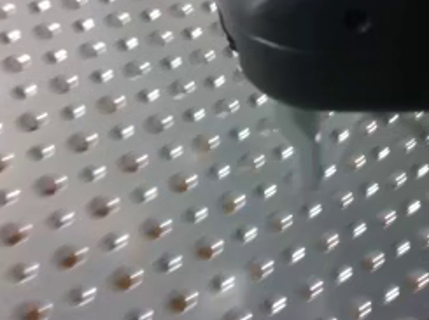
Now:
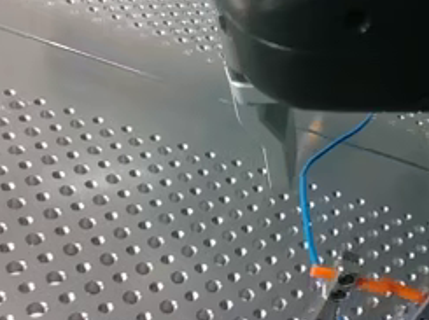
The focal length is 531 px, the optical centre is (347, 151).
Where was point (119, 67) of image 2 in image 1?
out of view
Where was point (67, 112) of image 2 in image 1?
out of view
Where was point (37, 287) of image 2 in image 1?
out of view
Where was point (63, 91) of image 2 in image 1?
out of view
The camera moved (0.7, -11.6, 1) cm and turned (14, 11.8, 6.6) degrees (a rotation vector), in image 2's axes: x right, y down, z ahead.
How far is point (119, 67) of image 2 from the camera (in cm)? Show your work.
Match in image 1: out of view, so can't triangulate
Estimated depth: about 43.1 cm
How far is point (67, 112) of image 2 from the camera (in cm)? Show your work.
Match in image 1: out of view, so can't triangulate
Estimated depth: about 37.3 cm
